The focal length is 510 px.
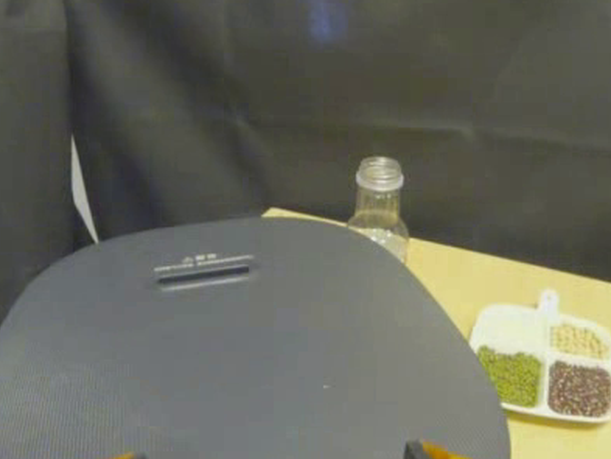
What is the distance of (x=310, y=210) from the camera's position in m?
0.829

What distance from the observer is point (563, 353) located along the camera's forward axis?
475mm

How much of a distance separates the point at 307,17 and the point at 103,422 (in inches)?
25.89

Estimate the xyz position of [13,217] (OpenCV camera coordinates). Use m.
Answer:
(-0.492, -0.029, 0.734)

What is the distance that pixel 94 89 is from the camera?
0.791 m

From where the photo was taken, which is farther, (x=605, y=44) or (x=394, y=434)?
(x=605, y=44)

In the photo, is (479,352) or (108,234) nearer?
(479,352)

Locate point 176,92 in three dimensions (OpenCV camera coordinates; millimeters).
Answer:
(-215, -265, 790)

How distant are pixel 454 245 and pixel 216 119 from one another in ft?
1.478

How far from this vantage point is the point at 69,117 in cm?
79.3

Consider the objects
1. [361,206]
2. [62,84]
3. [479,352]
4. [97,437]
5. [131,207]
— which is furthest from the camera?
[131,207]

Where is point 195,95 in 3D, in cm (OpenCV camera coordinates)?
(-18.1, -25.4, 78.4)

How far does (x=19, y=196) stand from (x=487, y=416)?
0.803 meters

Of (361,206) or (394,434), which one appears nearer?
(394,434)

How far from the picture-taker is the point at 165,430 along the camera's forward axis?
180 millimetres

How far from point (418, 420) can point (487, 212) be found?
0.592 meters

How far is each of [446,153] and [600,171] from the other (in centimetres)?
23.4

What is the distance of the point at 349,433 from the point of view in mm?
180

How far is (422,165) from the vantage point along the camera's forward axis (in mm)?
719

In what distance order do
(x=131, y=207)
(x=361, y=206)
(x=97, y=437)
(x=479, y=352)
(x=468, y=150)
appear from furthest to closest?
(x=131, y=207)
(x=468, y=150)
(x=479, y=352)
(x=361, y=206)
(x=97, y=437)

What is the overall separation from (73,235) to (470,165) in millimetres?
697

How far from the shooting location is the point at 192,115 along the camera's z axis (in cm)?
80.6

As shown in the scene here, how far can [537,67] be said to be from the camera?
1.933 ft
